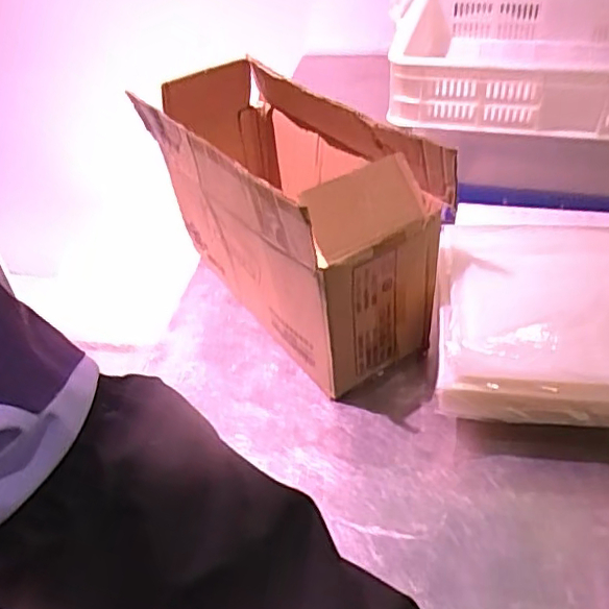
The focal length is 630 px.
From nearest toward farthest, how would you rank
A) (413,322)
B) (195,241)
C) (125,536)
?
(125,536) → (413,322) → (195,241)

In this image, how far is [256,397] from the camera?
2.440 feet

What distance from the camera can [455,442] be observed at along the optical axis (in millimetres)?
664

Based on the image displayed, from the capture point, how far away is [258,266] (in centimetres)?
70.7

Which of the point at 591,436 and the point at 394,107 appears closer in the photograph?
the point at 591,436

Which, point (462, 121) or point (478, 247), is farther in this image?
point (462, 121)

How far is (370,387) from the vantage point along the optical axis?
724 mm

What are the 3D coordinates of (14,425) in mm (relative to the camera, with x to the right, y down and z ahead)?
(-102, 43, 221)

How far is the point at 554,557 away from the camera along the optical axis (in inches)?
21.96

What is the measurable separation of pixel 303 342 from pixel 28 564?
47.1cm

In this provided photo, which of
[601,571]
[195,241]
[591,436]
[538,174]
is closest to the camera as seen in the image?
[601,571]

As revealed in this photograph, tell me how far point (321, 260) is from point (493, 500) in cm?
28.6

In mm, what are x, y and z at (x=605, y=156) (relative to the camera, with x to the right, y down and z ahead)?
(456, -224, 951)

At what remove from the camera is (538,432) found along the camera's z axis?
637mm

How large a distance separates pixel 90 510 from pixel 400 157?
0.517 m

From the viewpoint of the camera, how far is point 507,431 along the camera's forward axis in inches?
25.61

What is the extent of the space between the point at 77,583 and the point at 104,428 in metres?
0.064

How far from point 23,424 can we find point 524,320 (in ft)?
1.643

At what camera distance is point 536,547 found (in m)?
0.567

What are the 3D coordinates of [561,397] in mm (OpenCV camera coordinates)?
(242, 88, 591)

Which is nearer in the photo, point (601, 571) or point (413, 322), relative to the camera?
point (601, 571)

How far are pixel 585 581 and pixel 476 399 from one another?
0.179 m

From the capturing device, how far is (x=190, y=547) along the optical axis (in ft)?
0.838
